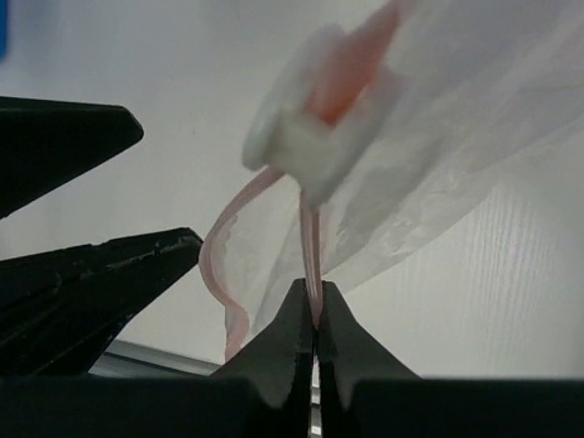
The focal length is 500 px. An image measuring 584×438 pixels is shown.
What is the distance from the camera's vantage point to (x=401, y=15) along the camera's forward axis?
0.315 meters

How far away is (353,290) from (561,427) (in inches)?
14.16

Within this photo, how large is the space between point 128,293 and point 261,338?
51mm

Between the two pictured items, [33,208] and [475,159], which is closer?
[475,159]

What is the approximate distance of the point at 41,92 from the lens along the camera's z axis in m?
0.454

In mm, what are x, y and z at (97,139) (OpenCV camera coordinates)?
(-60, -25, 157)

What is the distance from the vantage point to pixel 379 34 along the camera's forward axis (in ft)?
1.063

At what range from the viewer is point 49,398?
0.034 m

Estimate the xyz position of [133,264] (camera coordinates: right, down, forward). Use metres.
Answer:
(-0.039, 0.011, 0.125)

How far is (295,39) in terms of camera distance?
346 millimetres

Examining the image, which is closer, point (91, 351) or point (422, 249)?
point (91, 351)

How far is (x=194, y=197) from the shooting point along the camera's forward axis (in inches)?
16.55

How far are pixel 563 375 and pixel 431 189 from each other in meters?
0.164

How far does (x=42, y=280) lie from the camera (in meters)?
0.111

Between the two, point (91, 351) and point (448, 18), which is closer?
point (91, 351)

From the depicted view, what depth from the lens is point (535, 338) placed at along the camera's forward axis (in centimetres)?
33.9

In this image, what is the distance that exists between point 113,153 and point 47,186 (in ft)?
0.074

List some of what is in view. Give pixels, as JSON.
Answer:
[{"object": "white slider", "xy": [314, 136]}]
